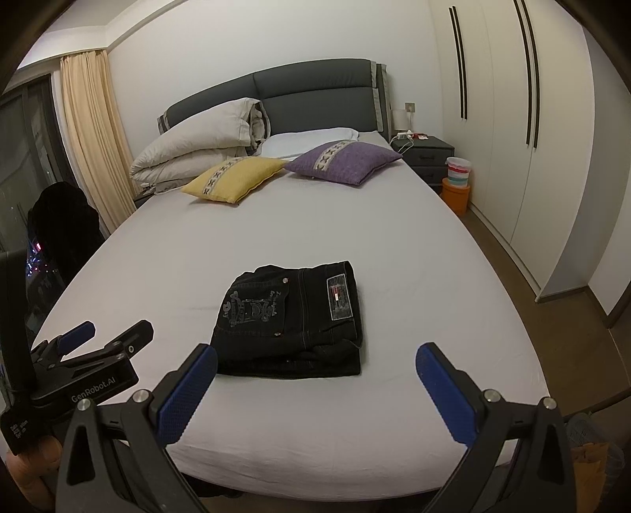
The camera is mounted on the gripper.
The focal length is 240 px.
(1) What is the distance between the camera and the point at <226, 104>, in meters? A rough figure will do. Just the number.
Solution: 1.28
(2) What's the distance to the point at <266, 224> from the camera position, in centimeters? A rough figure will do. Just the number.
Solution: 76
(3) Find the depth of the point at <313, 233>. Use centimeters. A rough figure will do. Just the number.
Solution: 68
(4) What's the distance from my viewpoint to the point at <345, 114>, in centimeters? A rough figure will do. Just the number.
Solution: 159
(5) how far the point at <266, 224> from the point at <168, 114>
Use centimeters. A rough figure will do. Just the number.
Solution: 195
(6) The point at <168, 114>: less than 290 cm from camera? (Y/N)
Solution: Y
